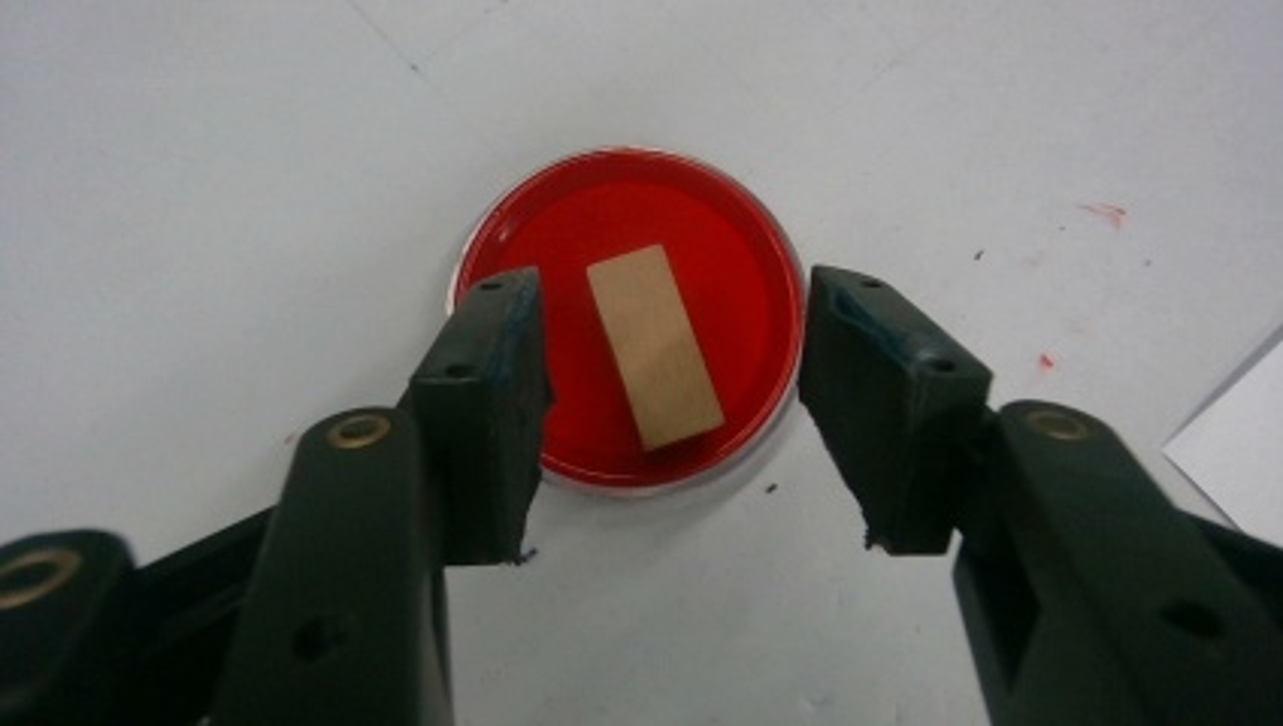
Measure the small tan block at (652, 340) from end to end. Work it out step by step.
Physical span ~ 3.4 cm
Edge pixels: (624, 256), (685, 437)
Span in the image = sqrt((685 - 624)**2 + (437 - 256)**2) = 191 px
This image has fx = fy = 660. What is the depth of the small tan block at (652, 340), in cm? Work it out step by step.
Depth = focal length * physical span / span in the image = 660 * 3.4 / 191 = 11.7 cm
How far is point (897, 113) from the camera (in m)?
0.168
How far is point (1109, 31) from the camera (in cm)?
17.3
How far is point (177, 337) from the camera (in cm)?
15.3
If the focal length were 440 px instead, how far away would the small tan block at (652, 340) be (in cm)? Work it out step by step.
Depth = focal length * physical span / span in the image = 440 * 3.4 / 191 = 7.8 cm
